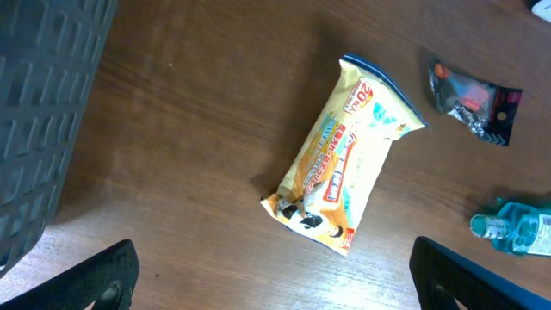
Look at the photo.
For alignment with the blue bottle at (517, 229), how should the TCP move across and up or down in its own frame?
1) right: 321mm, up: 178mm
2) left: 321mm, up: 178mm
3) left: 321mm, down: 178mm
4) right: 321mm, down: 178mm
4
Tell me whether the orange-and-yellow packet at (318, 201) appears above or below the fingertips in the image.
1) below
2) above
2
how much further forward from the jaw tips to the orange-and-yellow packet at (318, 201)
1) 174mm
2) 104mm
1
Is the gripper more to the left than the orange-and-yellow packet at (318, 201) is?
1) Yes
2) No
1
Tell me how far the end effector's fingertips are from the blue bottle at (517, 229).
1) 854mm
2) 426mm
2
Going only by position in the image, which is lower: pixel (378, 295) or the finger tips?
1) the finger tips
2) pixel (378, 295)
2
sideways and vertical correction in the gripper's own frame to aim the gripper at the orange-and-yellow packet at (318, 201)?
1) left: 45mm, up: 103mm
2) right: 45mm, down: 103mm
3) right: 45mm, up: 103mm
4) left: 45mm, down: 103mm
2
